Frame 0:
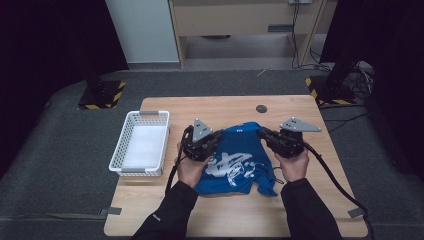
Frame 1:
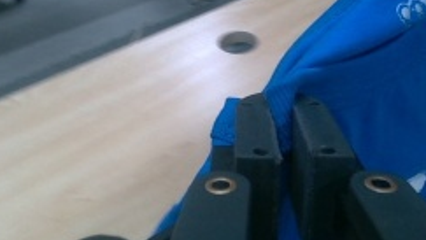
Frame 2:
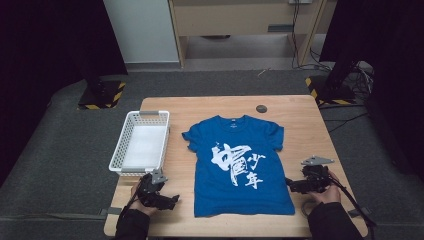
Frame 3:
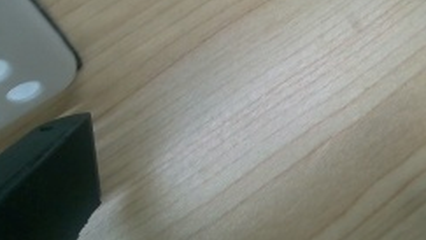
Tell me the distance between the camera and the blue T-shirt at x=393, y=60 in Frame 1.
The blue T-shirt at x=393, y=60 in Frame 1 sits about 0.123 m away.
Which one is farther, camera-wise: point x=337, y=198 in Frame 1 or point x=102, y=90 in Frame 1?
Point x=102, y=90 in Frame 1 sits farther back.
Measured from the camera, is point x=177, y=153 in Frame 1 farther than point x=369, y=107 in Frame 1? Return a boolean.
true
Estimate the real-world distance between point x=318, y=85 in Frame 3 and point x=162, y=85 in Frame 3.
Straight line: 0.049 m.
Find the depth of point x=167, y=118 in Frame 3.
Roughly 0.119 m.
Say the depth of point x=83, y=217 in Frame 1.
0.314 m, roughly.
